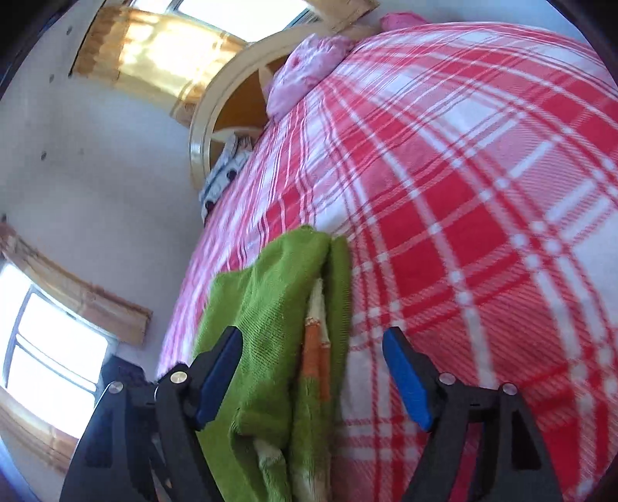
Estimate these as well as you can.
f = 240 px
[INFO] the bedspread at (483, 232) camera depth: 10 centimeters
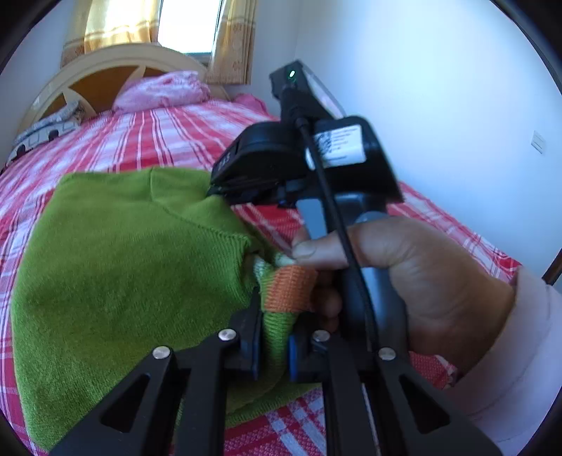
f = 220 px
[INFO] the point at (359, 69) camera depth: 105 centimeters
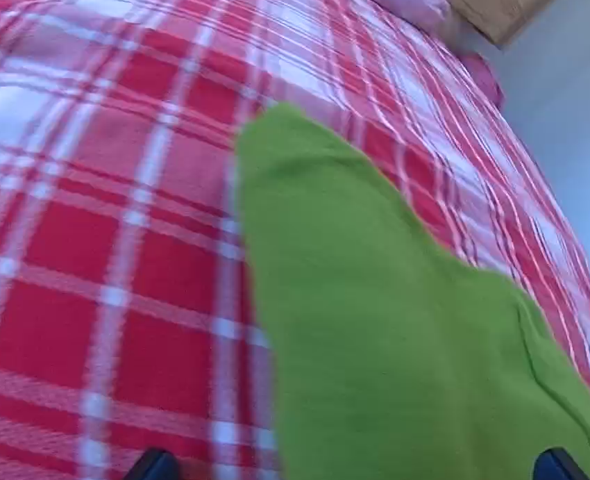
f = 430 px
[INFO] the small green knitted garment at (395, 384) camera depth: 10 centimeters
